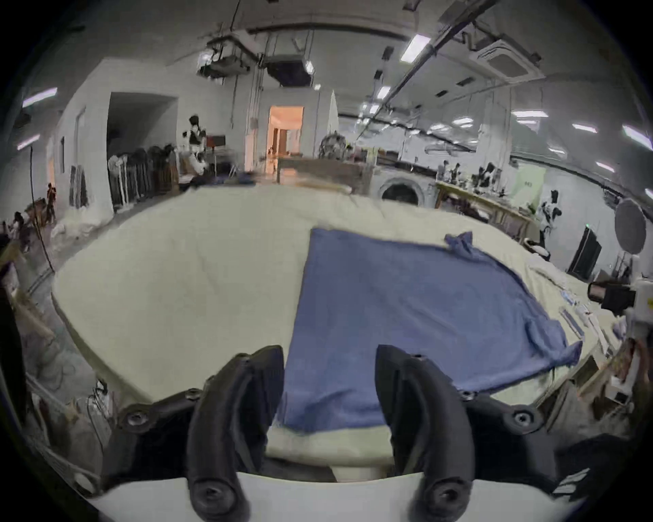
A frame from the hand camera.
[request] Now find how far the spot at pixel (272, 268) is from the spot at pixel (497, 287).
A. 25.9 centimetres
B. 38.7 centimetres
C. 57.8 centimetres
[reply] C.
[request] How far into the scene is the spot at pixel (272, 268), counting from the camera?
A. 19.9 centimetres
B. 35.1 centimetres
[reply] B.
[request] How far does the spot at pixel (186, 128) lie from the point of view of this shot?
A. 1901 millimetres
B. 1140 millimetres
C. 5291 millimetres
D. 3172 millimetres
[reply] D.
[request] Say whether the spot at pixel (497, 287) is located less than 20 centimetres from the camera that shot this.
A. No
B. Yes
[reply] A.
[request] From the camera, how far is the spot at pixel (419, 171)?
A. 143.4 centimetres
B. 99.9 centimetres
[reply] A.
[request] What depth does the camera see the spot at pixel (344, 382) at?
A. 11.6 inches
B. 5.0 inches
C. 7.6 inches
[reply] C.
